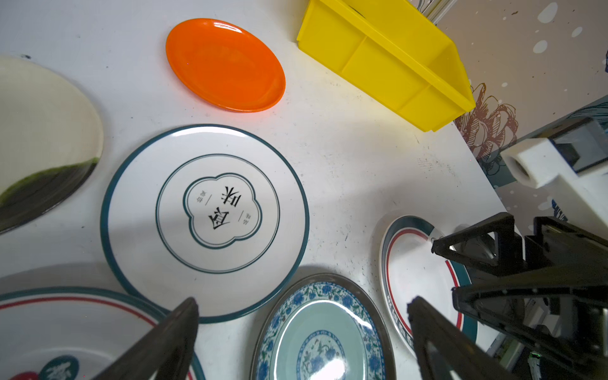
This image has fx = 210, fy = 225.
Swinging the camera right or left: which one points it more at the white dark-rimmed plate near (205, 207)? left
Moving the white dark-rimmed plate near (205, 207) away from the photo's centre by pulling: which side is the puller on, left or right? left
